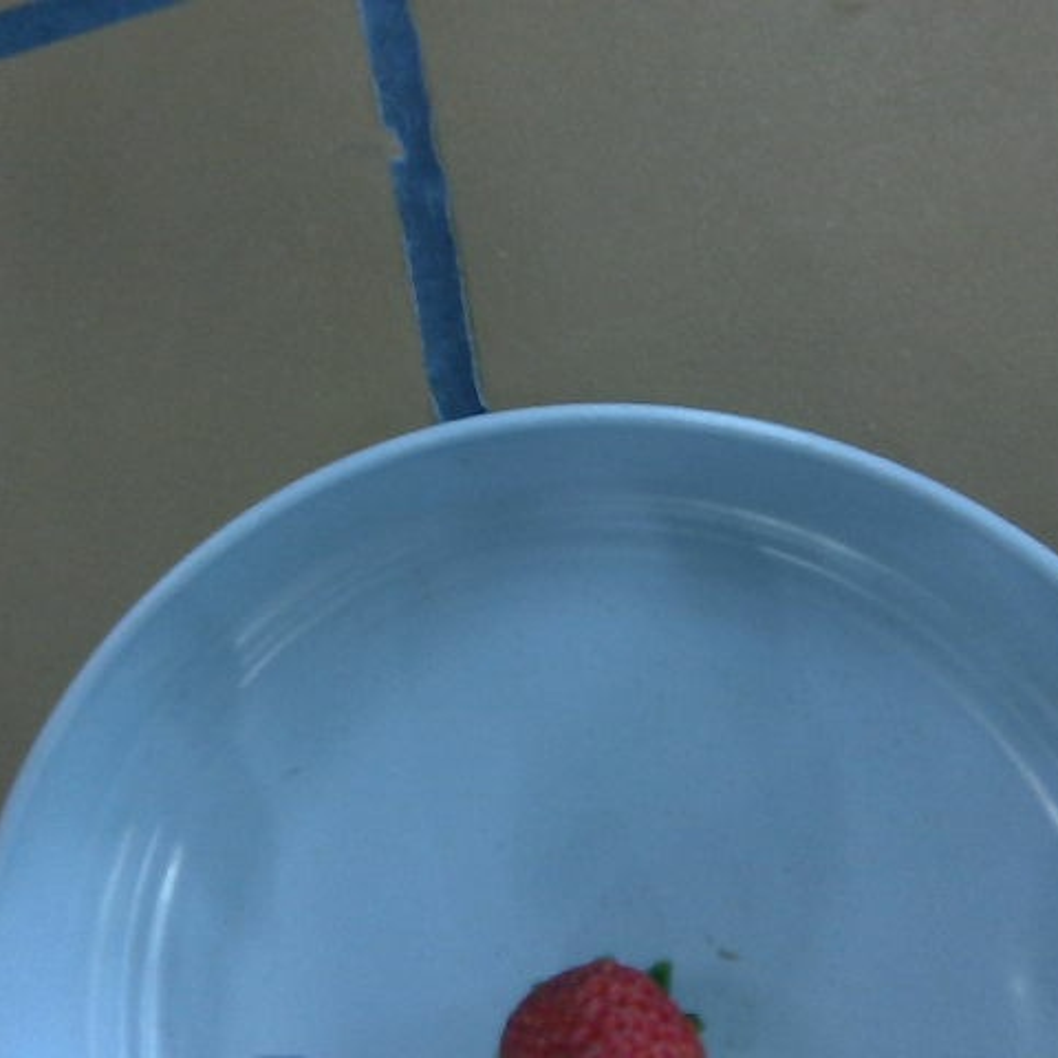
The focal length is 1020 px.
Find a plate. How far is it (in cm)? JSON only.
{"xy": [543, 688], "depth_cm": 16.9}
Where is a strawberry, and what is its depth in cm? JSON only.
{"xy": [602, 1008], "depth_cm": 15.5}
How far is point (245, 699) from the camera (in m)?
0.170
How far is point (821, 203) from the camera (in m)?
0.172
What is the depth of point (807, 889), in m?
0.160
